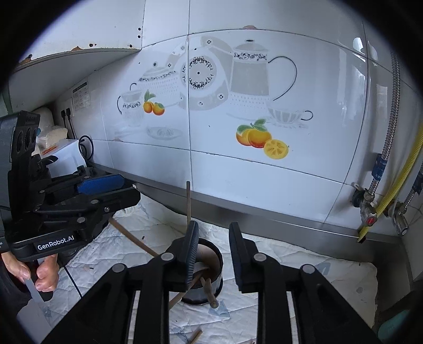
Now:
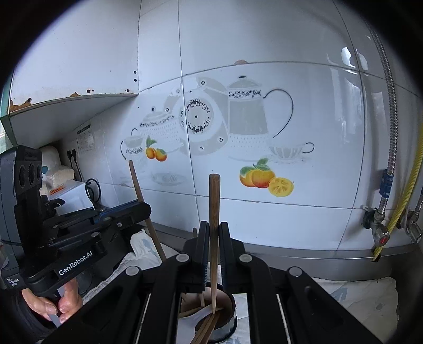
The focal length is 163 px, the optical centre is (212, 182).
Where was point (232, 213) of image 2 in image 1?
[225, 170]
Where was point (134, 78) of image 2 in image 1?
[138, 35]
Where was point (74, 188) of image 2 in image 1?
[67, 146]
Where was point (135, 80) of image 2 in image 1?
[138, 36]
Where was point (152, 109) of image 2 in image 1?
[154, 64]
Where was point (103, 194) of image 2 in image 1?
[96, 151]
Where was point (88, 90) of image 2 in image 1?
[91, 44]
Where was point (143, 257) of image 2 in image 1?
[133, 214]
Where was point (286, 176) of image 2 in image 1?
[282, 139]
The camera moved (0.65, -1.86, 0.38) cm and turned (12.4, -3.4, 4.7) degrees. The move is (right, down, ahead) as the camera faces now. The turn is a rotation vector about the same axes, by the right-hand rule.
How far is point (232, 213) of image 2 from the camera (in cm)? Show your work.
Same point in image 1: (225, 170)
Lens distortion: small
Without the rotation = (225, 170) rotated by (-12.4, 3.4, -4.7) degrees = (235, 204)
Disparity in y = 204 - 213 = -9 px, too small to triangulate
Depth by eye ~ 33.6 cm
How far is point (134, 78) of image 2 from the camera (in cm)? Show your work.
Same point in image 1: (138, 35)
Lens distortion: too large to triangulate
Depth by eye ~ 29.1 cm
